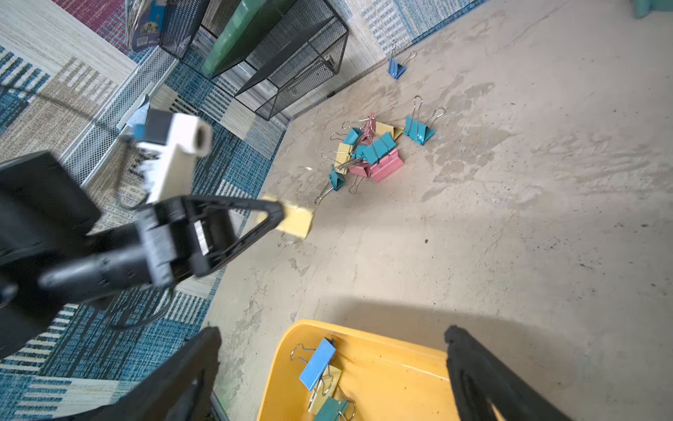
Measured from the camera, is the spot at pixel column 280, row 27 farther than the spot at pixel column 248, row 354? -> yes
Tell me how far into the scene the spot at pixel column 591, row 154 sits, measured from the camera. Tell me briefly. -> Roughly 20.9cm.
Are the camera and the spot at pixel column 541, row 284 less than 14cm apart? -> no
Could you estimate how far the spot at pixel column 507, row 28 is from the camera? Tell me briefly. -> 33.8cm, roughly.
